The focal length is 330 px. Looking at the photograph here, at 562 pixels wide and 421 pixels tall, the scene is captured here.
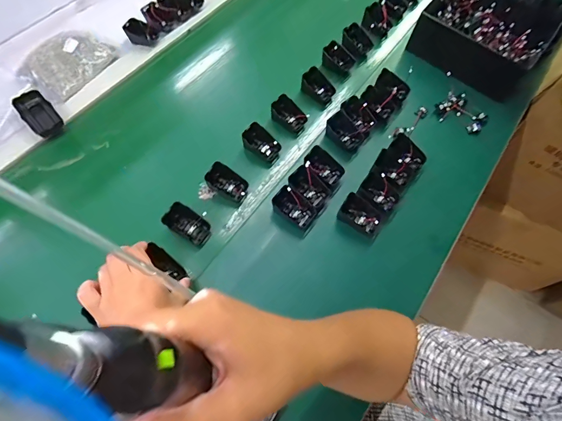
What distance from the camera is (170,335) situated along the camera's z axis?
0.188 m

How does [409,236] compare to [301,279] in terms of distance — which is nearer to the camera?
[409,236]

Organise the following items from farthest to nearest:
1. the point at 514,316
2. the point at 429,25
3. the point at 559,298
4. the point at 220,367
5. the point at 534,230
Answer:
the point at 514,316, the point at 559,298, the point at 534,230, the point at 429,25, the point at 220,367

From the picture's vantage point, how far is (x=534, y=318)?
1.198 meters

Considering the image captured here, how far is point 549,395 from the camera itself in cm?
24.8

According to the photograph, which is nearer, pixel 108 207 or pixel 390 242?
pixel 108 207

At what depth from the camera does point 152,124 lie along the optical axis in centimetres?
65.9

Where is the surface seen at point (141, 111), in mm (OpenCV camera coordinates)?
(-270, -191, 644)

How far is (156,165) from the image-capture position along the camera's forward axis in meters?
0.679

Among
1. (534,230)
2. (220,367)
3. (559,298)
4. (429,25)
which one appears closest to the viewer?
(220,367)

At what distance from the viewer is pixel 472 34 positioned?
65.8 centimetres

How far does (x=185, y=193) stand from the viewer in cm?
70.7

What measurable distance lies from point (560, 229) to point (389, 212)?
68.6cm

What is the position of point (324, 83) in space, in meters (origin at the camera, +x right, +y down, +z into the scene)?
(0.085, -0.251, 0.659)

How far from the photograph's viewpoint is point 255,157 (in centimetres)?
60.9

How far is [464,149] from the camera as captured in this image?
2.279ft

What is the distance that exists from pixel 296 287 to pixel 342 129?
2.375 feet

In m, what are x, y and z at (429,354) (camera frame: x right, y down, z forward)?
(0.155, 0.150, 0.347)

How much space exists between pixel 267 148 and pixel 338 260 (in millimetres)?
624

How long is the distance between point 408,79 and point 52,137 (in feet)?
2.239

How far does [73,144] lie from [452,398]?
0.684 meters

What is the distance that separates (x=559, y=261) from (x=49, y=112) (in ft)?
4.439

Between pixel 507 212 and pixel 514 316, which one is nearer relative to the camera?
pixel 507 212
